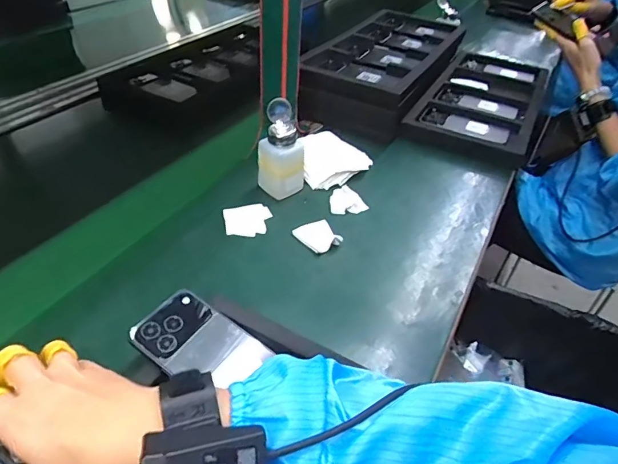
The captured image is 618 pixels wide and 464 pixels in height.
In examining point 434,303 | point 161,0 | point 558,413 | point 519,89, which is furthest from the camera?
point 161,0

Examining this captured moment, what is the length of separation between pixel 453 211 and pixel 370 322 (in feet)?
0.81

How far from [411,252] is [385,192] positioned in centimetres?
13.4

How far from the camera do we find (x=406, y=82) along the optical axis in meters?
0.73

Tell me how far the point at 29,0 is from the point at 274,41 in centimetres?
88.7

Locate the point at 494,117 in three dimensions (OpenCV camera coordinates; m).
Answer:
(0.351, -0.216, 0.837)

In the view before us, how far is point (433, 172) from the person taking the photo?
0.72 metres

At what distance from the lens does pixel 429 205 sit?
65.3 cm

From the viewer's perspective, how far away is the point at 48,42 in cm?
119.3

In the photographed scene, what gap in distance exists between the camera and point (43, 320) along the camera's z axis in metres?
0.44

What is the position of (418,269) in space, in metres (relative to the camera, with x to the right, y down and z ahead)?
(0.139, 0.047, 0.561)

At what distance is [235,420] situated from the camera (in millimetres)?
289

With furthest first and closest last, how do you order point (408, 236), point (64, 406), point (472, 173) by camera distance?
point (472, 173) → point (408, 236) → point (64, 406)

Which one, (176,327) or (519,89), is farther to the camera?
(519,89)

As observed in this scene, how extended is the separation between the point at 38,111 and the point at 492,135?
2.687 ft

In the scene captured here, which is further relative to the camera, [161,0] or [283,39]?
[161,0]

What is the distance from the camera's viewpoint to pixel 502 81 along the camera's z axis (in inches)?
39.04

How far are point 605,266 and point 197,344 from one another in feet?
2.79

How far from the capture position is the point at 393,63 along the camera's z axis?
0.84 meters

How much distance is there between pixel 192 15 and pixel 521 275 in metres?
1.74

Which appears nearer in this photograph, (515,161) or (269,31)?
(269,31)

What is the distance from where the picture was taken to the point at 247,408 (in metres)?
0.29

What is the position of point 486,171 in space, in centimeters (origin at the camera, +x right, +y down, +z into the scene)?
(30.2, -10.3, 75.5)
